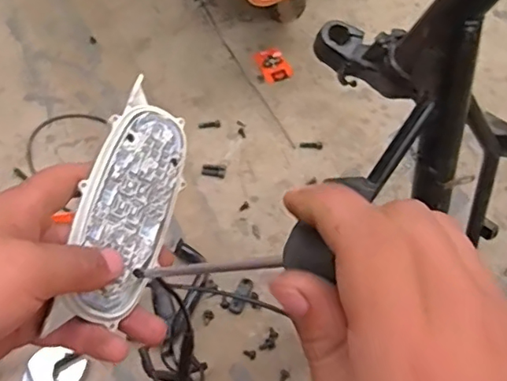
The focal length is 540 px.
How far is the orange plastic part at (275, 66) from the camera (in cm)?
97.3
